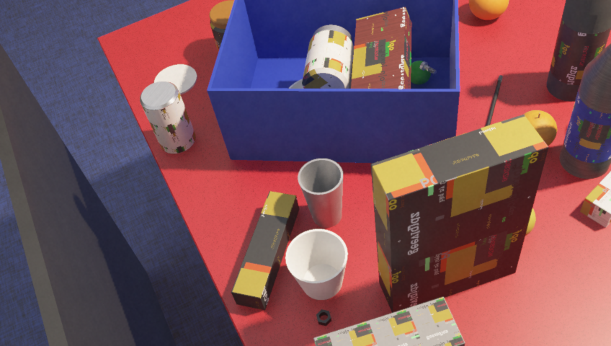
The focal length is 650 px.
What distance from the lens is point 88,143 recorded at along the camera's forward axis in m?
2.433

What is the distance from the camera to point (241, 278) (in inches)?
37.04

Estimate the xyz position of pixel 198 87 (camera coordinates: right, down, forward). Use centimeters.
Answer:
(-20.7, -16.5, 125.8)

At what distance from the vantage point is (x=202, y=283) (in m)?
2.002

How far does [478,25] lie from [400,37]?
0.283m

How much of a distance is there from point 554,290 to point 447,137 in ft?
0.900

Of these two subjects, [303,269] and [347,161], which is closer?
[303,269]

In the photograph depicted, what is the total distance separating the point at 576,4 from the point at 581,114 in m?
0.179

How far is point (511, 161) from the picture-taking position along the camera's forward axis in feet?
2.342

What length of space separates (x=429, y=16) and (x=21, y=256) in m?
1.627

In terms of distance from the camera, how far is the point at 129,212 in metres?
2.208

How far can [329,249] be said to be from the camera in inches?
37.51

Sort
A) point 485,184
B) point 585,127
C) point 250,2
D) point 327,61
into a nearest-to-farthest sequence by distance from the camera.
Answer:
point 485,184
point 585,127
point 327,61
point 250,2

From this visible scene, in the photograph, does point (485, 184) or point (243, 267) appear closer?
point (485, 184)

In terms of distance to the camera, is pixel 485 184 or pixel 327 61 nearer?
pixel 485 184

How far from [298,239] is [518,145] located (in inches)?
13.67

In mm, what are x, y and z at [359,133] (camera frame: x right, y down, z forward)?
(87, -63, 1036)

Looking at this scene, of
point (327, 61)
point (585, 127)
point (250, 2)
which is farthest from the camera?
point (250, 2)

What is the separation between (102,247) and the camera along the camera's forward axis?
4.497ft

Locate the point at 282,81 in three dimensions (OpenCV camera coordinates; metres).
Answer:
(-0.044, -0.173, 1.235)

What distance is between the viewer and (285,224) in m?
0.989

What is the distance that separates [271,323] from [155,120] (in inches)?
15.59

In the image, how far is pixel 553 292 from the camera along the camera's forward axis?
911 mm
